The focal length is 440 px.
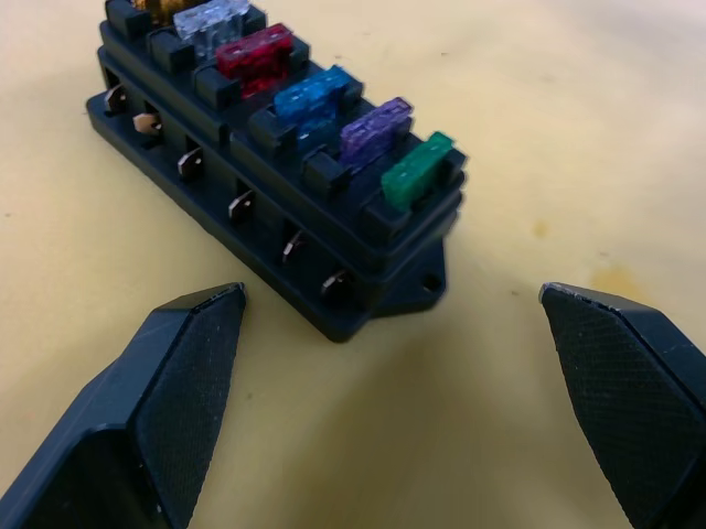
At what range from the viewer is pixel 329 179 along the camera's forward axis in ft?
0.281

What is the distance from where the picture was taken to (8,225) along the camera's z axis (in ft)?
0.343

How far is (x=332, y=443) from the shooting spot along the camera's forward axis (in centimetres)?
9.0

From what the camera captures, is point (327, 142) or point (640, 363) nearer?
point (640, 363)

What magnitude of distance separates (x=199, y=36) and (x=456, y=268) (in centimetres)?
8.6

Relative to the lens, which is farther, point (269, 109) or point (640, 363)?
point (269, 109)

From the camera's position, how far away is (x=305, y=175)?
0.297 ft

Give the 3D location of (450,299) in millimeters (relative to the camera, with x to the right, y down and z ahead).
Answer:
(25, 9, 113)

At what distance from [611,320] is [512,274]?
0.150 feet

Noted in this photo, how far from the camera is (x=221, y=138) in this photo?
9.8 cm

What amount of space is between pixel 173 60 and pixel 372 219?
61mm

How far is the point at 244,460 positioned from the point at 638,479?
69mm

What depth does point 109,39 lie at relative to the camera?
0.105 meters

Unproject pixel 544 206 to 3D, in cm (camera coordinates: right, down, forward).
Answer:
(6.1, -1.8, 13.6)

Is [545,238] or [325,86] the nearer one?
[325,86]

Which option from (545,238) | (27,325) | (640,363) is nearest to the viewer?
(640,363)

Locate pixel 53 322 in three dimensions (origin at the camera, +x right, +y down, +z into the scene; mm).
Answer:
(-66, 13, 94)

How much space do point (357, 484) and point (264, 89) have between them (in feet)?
0.298

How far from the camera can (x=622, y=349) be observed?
2.83 inches

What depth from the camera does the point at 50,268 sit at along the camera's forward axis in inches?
3.97

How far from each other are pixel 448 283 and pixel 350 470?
53 mm

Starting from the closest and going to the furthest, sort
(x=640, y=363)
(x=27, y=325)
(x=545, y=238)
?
(x=640, y=363)
(x=27, y=325)
(x=545, y=238)

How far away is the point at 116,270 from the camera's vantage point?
0.104 meters
